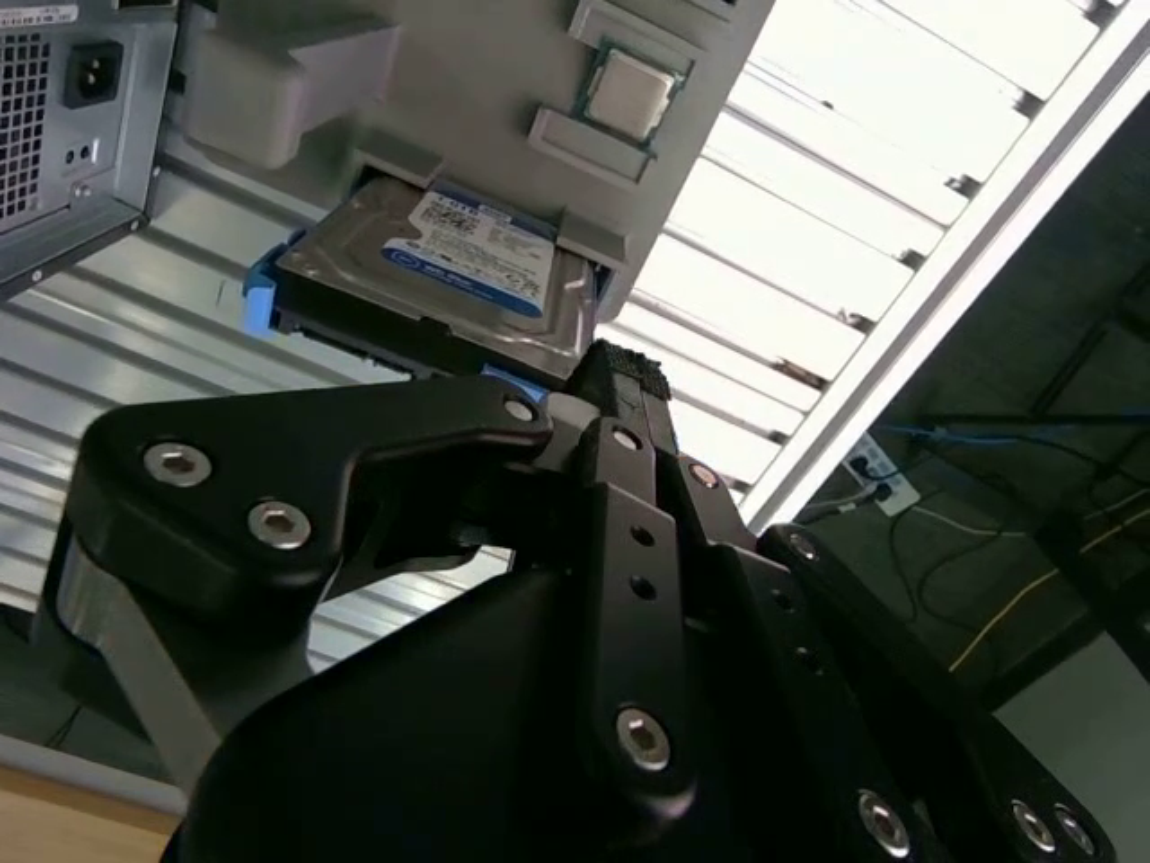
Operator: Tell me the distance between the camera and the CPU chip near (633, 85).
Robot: 30.3 cm
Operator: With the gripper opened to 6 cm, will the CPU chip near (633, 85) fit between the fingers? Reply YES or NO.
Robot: YES
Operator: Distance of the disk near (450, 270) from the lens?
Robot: 25.1 cm
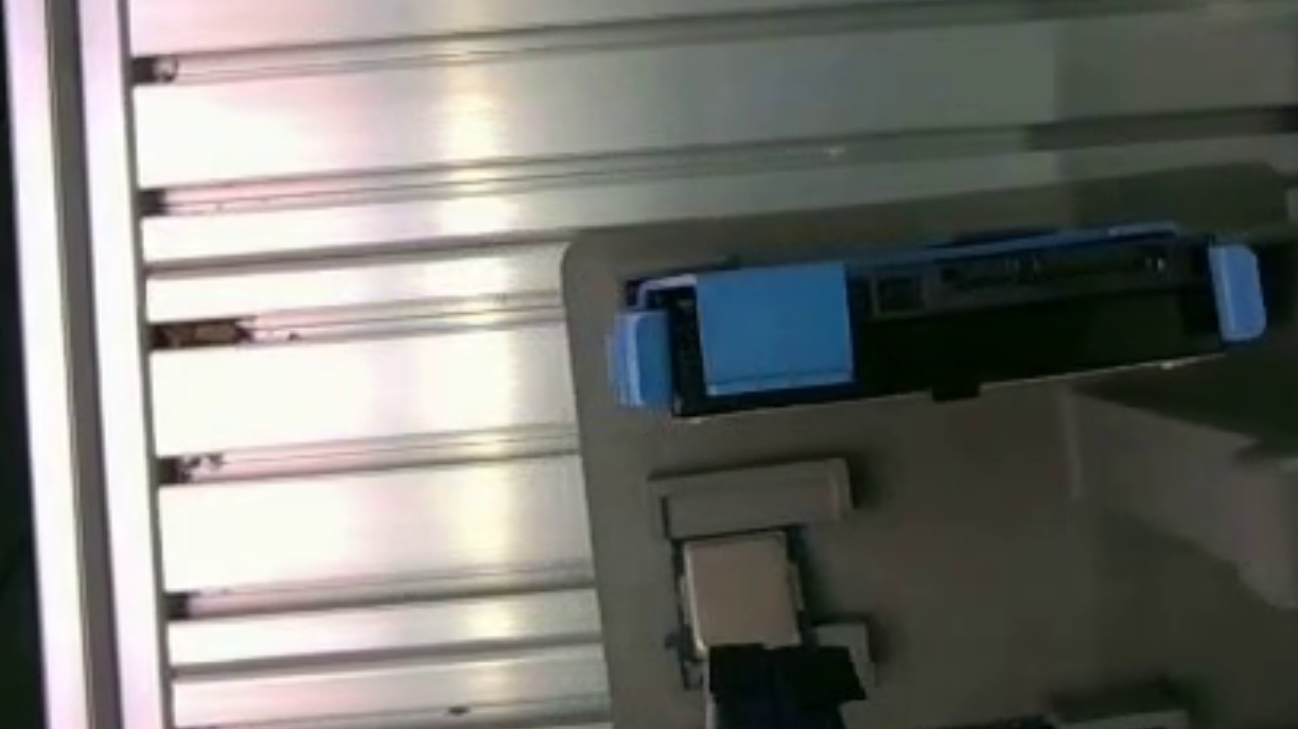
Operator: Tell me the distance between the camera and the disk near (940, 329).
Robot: 22.4 cm
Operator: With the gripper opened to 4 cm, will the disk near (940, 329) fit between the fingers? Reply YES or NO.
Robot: YES
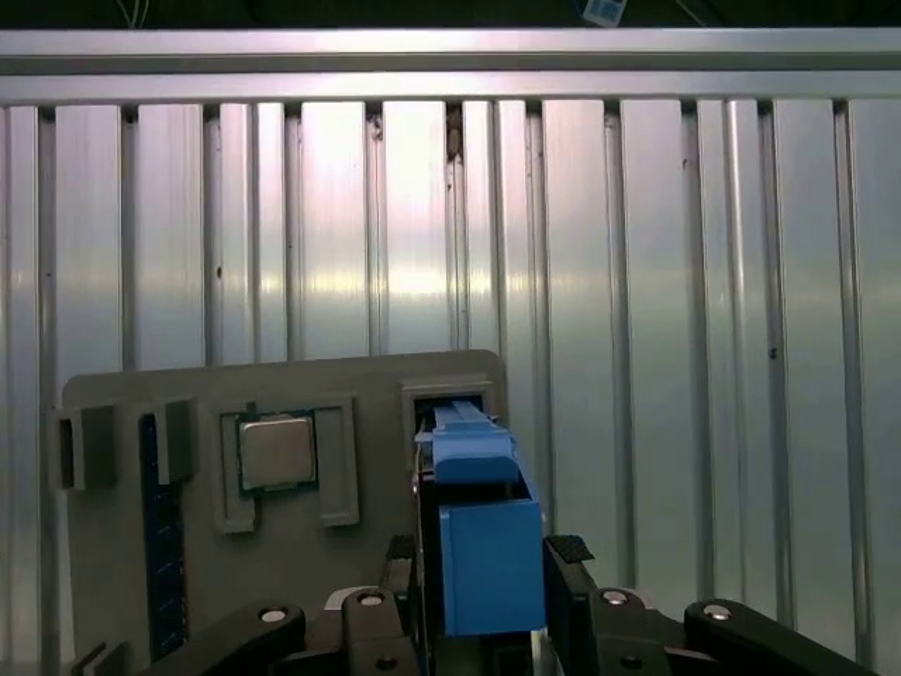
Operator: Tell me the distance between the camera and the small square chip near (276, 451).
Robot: 25.2 cm
